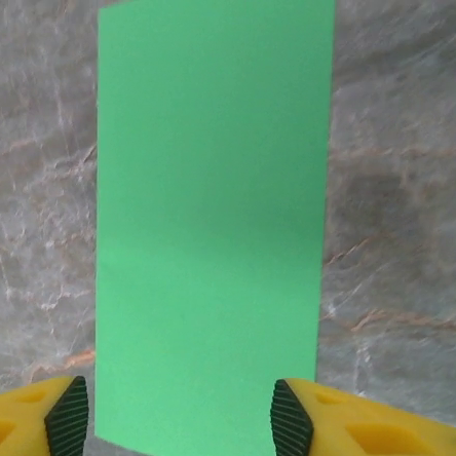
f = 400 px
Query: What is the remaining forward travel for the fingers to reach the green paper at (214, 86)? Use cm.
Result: ~9.6 cm
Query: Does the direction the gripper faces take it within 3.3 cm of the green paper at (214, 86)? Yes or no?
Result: no
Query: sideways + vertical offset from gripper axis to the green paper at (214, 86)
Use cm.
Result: right by 1.3 cm and up by 5.9 cm
